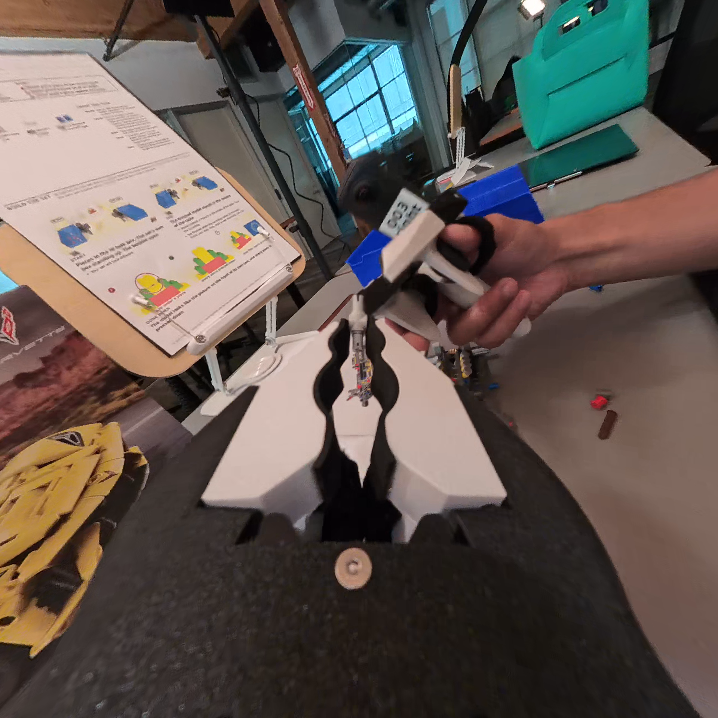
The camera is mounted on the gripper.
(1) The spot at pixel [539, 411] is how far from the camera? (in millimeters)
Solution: about 247 millimeters
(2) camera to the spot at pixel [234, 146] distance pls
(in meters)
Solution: about 4.345 meters
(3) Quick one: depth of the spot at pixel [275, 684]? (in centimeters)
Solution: about 3.9 centimeters
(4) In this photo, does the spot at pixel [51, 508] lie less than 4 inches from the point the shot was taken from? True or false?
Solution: false
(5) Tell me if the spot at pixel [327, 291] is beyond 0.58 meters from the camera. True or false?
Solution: true
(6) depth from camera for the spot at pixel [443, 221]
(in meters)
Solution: about 0.182 meters
